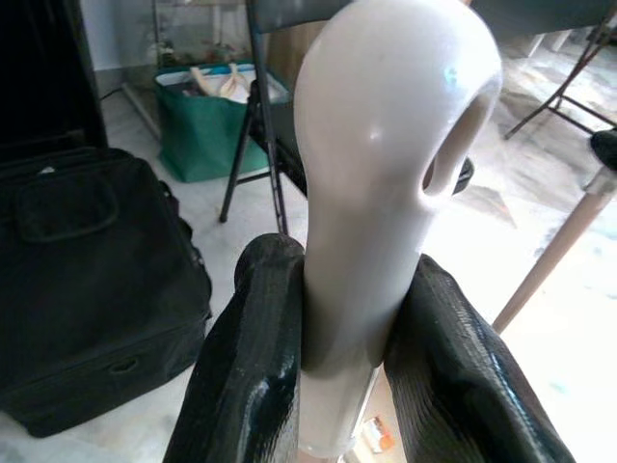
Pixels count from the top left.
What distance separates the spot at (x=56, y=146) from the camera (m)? The spot at (x=56, y=146) sits about 0.879 m away.
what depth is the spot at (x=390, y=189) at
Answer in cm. Its depth is about 5.8 cm.
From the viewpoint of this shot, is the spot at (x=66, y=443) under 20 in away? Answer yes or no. no
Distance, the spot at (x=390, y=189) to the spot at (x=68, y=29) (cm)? Straight line: 93.9 cm.
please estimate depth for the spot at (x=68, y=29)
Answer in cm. About 76.2 cm.
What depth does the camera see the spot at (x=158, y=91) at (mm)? Roughly 1042 mm.
